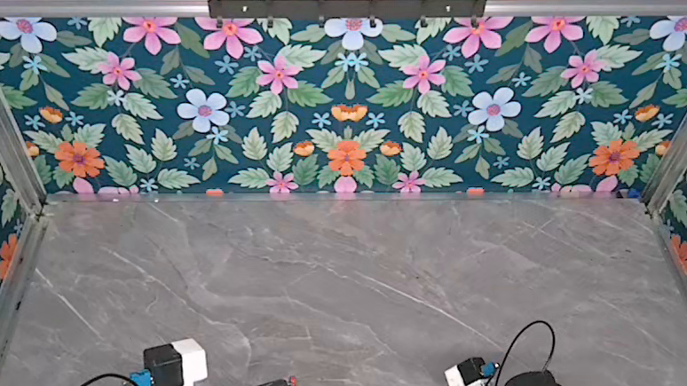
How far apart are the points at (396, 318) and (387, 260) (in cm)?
12.0
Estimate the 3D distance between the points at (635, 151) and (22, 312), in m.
1.115
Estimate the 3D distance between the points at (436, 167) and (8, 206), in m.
0.799
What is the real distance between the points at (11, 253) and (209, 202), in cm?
37.6
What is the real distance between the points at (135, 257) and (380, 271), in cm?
43.2
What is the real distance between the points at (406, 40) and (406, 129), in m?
0.173
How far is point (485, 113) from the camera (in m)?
1.128
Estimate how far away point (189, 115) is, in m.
1.126
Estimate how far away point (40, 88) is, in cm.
108.2
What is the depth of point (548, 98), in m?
1.106
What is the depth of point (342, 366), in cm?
100.4
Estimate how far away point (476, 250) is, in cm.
115.1
